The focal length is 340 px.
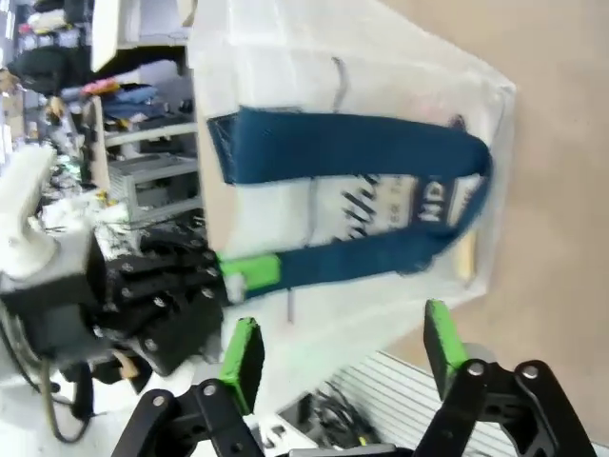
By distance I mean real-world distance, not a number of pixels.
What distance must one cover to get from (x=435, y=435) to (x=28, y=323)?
22.3 centimetres

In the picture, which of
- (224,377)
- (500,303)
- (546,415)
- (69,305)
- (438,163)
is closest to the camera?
(546,415)

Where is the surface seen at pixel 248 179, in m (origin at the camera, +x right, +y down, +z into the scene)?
(-0.027, -0.026, 0.161)

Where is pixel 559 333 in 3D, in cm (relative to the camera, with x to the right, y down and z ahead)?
(29.1, 11.3, 31.1)

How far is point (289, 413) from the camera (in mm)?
936

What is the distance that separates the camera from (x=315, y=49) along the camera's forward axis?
16.2 cm

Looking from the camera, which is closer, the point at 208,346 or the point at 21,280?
the point at 21,280

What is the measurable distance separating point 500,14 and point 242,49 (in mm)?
305

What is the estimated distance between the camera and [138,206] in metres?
1.505

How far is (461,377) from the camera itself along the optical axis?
0.085 metres

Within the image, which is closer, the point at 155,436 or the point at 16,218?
the point at 155,436

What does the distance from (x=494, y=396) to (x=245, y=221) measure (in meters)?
0.167

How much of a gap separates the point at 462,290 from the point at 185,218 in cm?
159.6

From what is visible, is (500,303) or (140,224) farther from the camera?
(140,224)

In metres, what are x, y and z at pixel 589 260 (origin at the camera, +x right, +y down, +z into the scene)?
(0.296, 0.026, 0.274)

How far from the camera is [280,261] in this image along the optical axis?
0.240 meters

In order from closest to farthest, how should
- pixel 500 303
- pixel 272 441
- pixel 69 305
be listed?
pixel 69 305 → pixel 500 303 → pixel 272 441

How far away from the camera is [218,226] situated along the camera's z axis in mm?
781

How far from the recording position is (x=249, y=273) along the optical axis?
0.232 meters

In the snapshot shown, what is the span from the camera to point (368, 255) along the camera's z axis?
0.845 feet

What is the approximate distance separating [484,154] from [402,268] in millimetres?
112

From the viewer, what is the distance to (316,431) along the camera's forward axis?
36.06 inches
